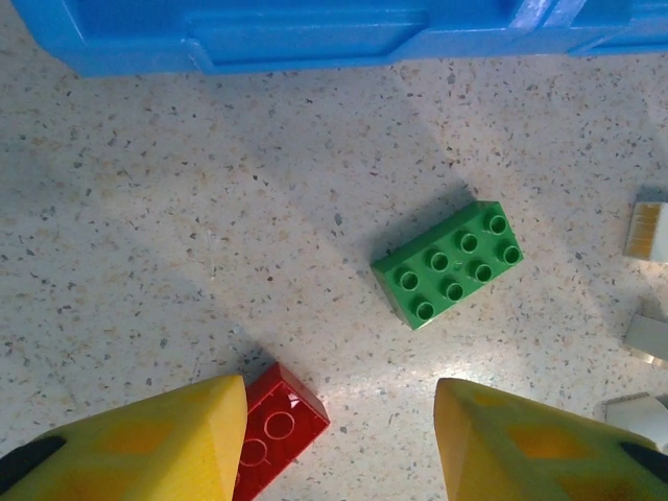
From the lens, the red brick located at (273, 428) is about 17.2 centimetres away.
A string stretched from the tray wall located at (314, 43) to pixel (123, 230) would measure 10.7 centimetres.
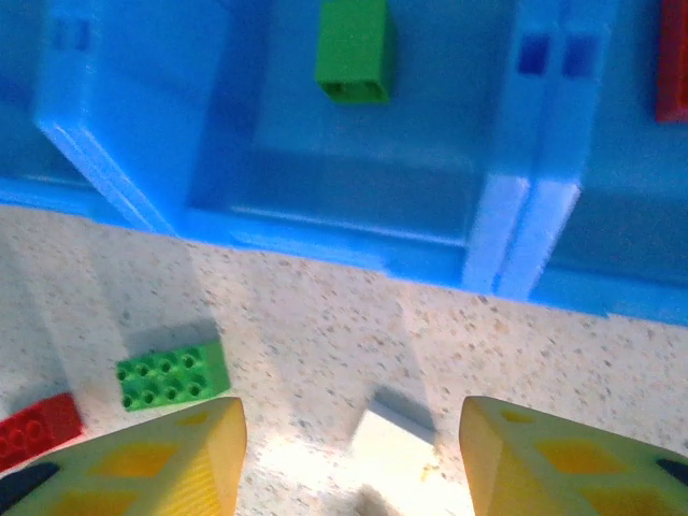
From the lens, the green brick located at (354, 48) is about 19.4 centimetres away.
A string stretched from pixel (176, 271) to the green brick located at (354, 48) would measure 16.6 centimetres.
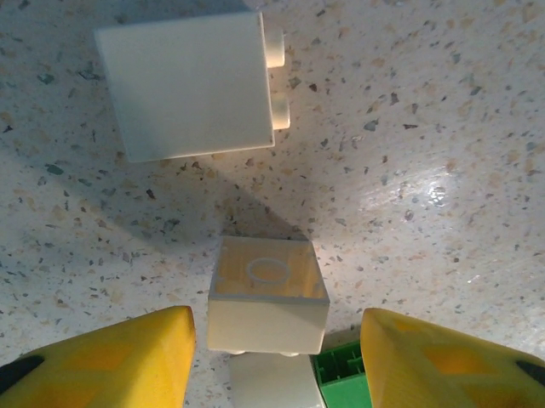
From the lens, pixel (370, 270) is about 12.0 centimetres away.
A string stretched from the cream brick located at (268, 306) to pixel (381, 99) would measure 6.7 centimetres.
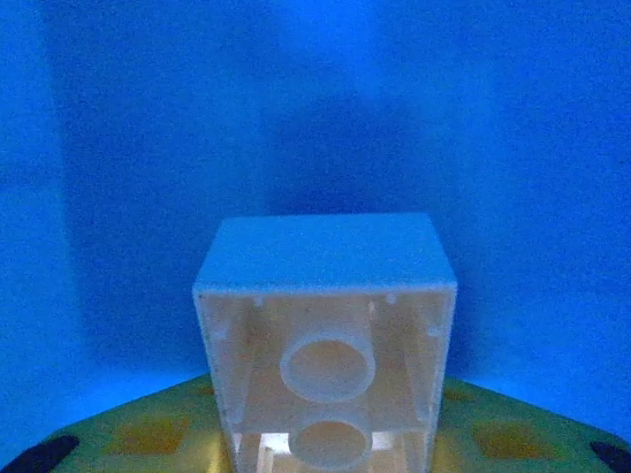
From the lens, pixel (6, 291) is about 9.9 centimetres away.
A string stretched from pixel (46, 315) to the white brick located at (326, 344) would measure 7.0 centimetres.
